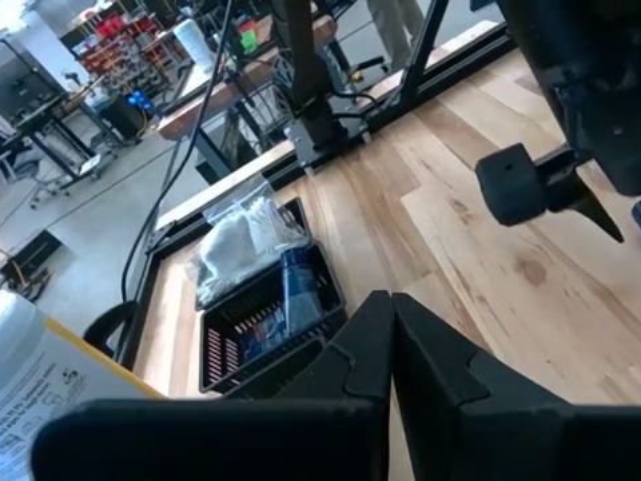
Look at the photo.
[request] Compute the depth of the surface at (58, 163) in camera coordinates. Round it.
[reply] Looks like 513cm.
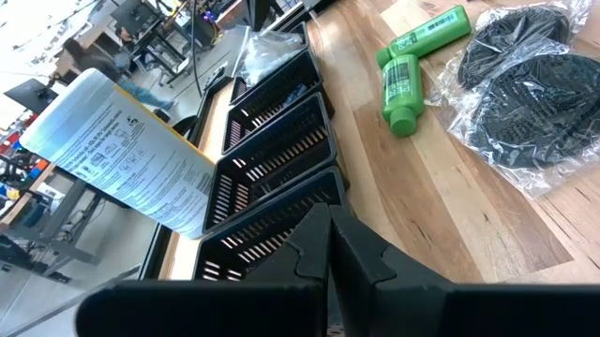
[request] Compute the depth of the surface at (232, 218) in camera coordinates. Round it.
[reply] Looks like 28cm.
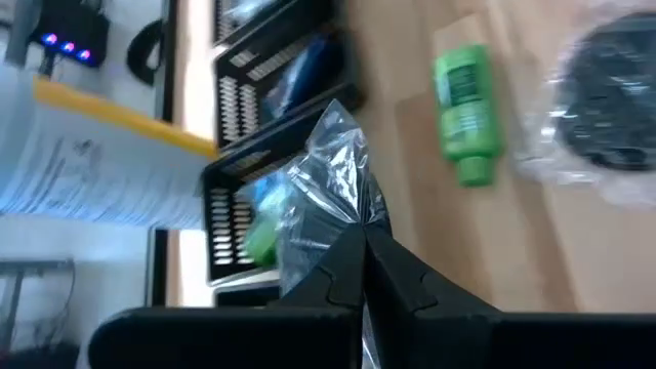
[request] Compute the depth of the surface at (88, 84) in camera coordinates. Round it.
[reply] Looks like 300cm.
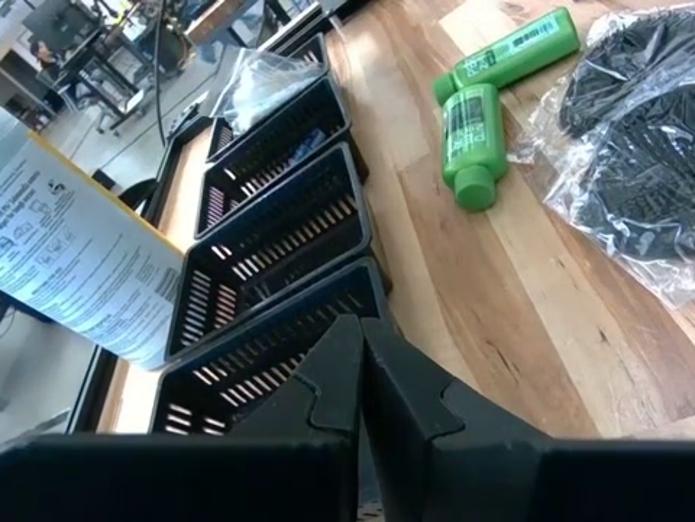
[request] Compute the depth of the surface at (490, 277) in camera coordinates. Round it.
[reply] Looks like 25cm.
